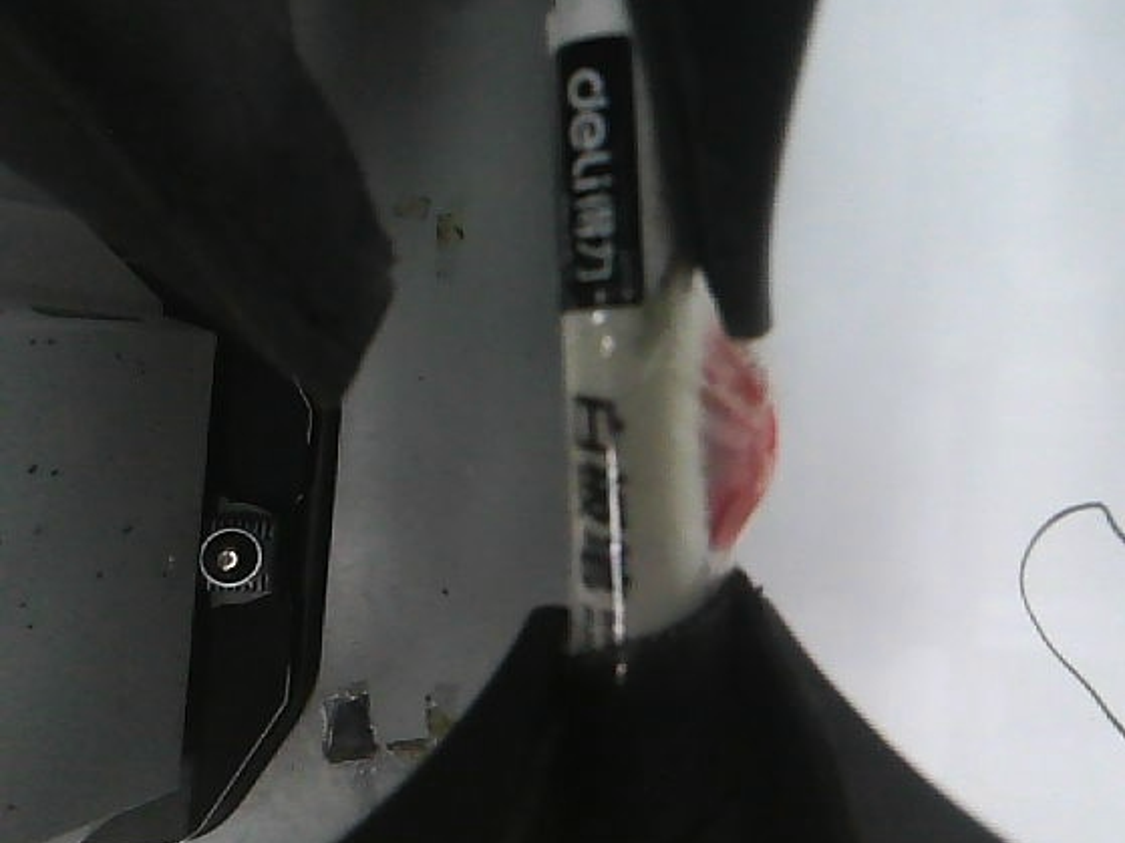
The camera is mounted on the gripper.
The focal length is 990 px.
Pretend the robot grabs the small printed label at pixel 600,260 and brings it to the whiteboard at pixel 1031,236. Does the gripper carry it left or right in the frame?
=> right
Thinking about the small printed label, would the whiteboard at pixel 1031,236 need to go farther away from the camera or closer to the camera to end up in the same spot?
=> closer
